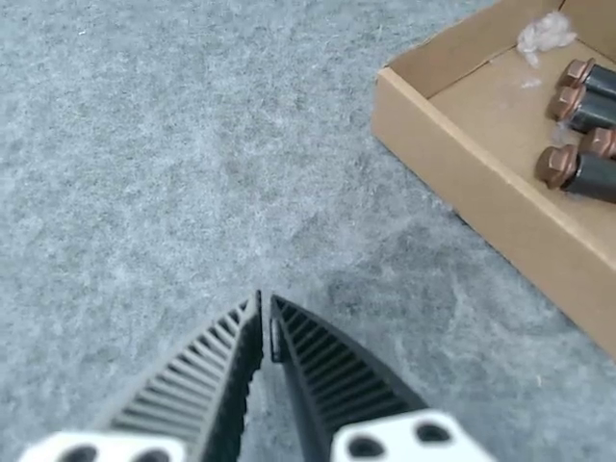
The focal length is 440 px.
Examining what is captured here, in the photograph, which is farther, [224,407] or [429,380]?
[429,380]

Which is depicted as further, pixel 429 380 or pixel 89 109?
pixel 89 109

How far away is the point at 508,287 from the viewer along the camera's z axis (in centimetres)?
18.2

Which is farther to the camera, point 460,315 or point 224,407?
point 460,315

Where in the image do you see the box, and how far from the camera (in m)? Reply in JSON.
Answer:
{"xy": [462, 188], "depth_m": 0.182}

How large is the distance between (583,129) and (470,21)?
76mm

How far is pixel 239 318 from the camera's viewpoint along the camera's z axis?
11.5 cm

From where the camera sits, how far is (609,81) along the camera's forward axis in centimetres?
20.9

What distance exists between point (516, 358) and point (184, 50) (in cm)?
22.9

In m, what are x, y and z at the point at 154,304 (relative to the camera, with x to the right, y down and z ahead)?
(-0.062, 0.033, 0.188)

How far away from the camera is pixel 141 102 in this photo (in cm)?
23.6

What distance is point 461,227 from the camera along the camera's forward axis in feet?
0.638

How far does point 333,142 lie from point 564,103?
0.111m

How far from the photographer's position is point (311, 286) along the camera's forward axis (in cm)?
18.8

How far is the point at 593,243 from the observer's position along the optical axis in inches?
5.72

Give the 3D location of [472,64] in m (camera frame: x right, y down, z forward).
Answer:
(0.090, -0.085, 0.228)

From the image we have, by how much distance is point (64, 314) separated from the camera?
0.187m

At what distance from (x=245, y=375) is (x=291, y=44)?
202mm
